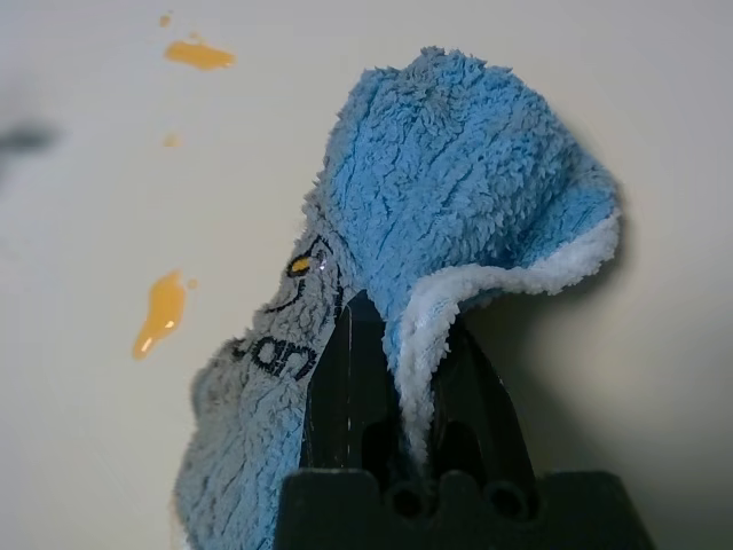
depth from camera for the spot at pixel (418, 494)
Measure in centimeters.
6.4 centimeters.

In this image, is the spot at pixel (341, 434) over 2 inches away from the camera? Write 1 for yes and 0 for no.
1

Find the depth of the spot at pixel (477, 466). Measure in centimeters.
7.0 centimeters.

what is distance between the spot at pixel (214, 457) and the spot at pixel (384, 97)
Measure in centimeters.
10.0 centimeters.

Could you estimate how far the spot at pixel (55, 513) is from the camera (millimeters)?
172 millimeters.

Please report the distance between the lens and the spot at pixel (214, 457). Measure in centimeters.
10.9 centimeters.

